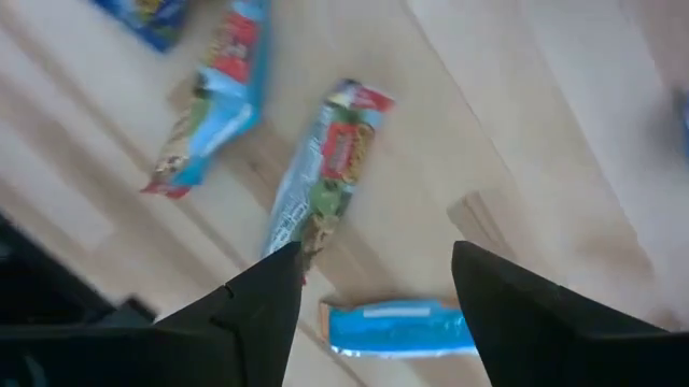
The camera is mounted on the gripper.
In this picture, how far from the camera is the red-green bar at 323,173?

185 mm

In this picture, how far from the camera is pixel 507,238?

219 mm

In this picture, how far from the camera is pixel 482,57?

180 mm

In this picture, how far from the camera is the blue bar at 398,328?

228 mm

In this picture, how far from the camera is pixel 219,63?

163 mm

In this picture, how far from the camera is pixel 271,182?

210 mm

